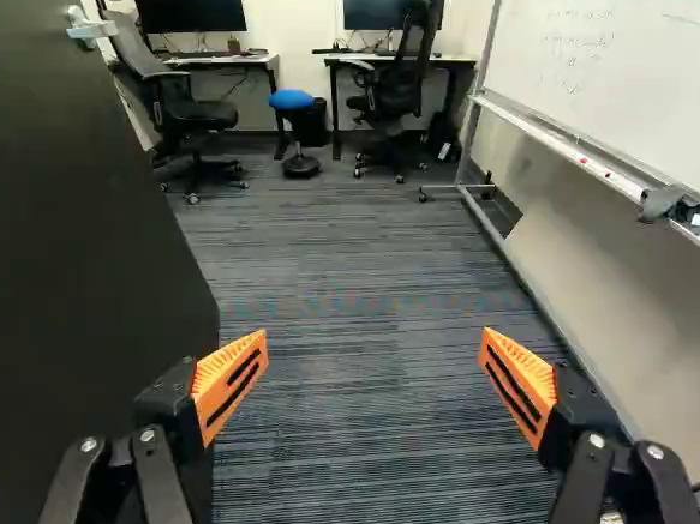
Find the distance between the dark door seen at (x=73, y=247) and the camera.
About 0.52 metres.

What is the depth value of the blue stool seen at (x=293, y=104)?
About 2.05 metres.

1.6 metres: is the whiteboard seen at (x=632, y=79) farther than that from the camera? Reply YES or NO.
NO.

